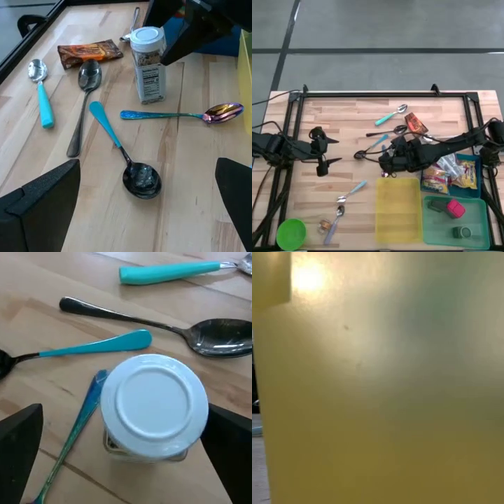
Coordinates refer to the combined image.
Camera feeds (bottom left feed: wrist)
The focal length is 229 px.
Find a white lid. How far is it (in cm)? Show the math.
Position in the image: (155, 407)
Endpoints: (101, 407), (208, 407)
Size in the image = 208 - 101 = 107 px
Actual size ≈ 4.3 cm
Distance from the camera = focal length × actual size / size in the image = 229 × 4.3 / 107 = 9.2 cm
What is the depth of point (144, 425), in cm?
9.0
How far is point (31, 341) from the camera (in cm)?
23.6
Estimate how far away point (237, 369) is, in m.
0.21
